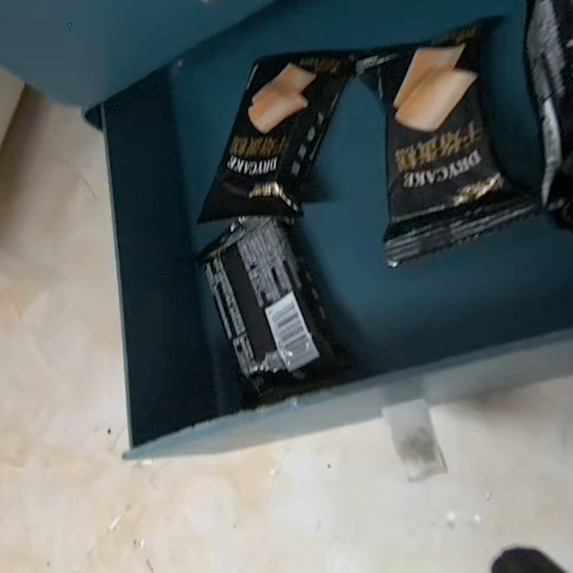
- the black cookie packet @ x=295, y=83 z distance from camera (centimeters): 25.0
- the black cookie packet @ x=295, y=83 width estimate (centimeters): 3.9
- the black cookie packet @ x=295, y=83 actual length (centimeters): 7.5
